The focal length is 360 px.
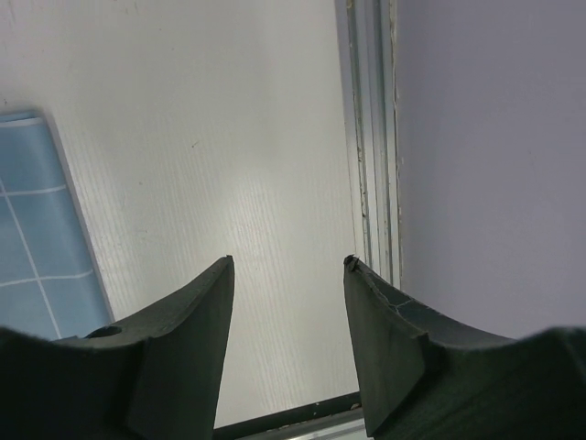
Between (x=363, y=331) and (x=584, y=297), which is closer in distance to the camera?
(x=363, y=331)

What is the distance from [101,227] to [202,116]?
0.462 feet

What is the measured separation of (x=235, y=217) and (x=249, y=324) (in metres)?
0.123

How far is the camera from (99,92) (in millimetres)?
300

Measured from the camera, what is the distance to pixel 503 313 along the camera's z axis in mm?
296

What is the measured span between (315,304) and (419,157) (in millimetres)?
197

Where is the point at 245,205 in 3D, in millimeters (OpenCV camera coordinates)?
(-47, -15, 354)

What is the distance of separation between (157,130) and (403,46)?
0.845 feet

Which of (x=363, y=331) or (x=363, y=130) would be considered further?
(x=363, y=130)

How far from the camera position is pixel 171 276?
1.182 ft

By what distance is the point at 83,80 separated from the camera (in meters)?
0.295

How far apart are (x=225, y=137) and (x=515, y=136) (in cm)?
23.5

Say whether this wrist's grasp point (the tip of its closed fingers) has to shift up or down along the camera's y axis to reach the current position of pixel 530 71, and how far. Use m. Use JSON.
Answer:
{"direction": "up", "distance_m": 0.113}

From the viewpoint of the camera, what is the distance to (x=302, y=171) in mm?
356

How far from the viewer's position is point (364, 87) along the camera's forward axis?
0.359 metres

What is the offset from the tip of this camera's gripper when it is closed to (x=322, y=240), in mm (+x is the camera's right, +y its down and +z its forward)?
(34, 4, 233)

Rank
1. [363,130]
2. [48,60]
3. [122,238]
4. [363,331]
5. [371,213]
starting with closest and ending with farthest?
[363,331] < [48,60] < [122,238] < [363,130] < [371,213]

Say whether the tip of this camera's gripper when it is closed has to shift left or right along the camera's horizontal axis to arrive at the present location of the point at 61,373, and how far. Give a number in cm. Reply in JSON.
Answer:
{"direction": "left", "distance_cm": 2.5}

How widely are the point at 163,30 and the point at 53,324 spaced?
294mm

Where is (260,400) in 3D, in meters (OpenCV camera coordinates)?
(-0.039, 0.215, 0.427)

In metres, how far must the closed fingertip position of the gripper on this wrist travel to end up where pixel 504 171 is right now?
0.207

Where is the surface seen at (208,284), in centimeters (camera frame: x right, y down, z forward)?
(-2.6, 1.9, 10.9)

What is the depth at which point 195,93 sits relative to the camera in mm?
315

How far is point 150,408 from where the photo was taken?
6.3 centimetres

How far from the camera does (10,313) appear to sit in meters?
0.337

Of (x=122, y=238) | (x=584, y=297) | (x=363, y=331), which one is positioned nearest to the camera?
(x=363, y=331)

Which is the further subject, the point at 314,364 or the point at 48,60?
the point at 314,364
